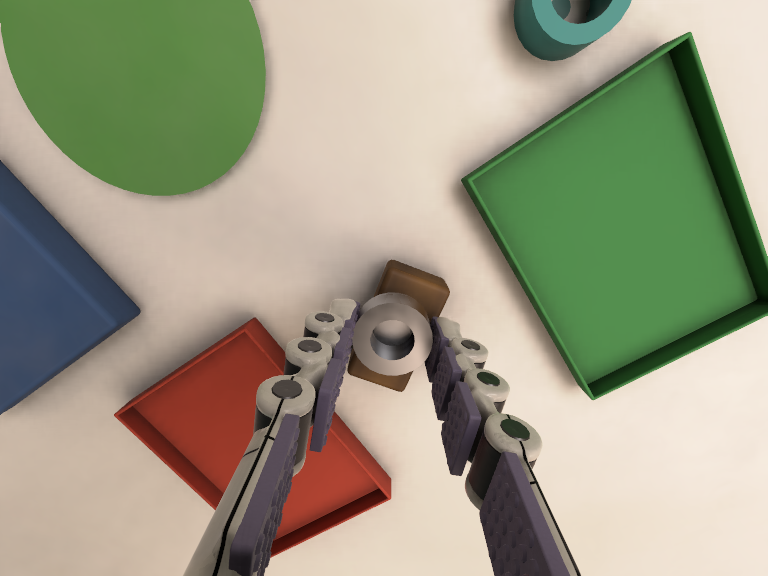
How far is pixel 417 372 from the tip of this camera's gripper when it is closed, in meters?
0.067

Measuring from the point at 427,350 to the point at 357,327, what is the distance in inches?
1.31

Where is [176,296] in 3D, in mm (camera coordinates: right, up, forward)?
(-119, -5, 195)

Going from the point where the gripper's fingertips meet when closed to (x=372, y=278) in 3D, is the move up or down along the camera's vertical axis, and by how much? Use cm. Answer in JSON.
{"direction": "up", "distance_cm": 3.2}

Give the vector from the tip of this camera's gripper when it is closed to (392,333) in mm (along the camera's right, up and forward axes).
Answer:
(1, 4, 19)

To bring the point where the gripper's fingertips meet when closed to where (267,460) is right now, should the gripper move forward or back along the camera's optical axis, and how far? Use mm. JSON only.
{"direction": "back", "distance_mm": 79}

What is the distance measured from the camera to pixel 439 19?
15.1cm

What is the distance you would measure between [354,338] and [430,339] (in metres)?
0.034

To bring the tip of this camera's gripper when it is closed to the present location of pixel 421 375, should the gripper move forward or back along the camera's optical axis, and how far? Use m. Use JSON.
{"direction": "forward", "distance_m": 0.060}

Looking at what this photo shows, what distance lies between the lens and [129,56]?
15.6cm

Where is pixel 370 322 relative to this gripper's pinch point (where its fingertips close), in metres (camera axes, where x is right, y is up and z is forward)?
(-0.010, 0.011, 0.002)

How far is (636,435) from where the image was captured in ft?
0.716

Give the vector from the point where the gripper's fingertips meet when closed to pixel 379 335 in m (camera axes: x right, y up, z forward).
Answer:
(-0.006, 0.003, 0.020)

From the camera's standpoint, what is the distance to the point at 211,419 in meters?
0.214

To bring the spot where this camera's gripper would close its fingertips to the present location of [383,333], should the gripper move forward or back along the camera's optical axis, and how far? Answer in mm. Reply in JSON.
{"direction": "forward", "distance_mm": 19}

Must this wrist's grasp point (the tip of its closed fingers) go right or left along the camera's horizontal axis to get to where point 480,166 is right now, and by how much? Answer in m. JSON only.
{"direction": "right", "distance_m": 0.044}

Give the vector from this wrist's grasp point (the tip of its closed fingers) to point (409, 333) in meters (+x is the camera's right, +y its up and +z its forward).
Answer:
(0.009, 0.004, 0.019)

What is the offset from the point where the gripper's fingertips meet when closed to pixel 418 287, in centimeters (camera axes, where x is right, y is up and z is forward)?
(1.3, 2.7, 2.0)

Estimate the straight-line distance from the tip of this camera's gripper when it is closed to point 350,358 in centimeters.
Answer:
4.9

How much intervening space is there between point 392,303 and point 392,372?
0.034 m
